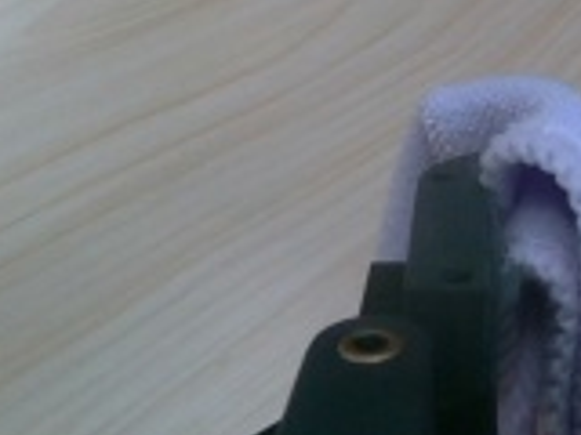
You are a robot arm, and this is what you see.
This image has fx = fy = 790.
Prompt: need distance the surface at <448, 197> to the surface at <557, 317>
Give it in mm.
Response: 19 mm

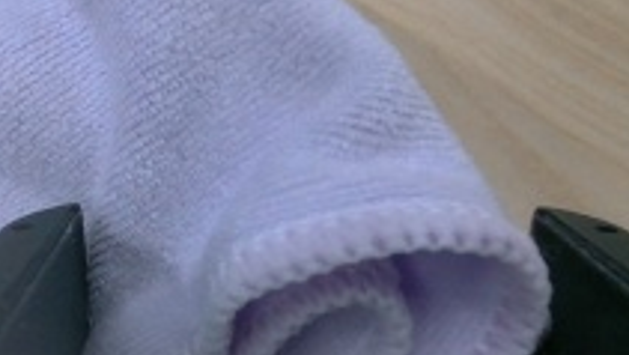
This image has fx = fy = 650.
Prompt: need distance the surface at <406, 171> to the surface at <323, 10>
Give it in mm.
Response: 28 mm

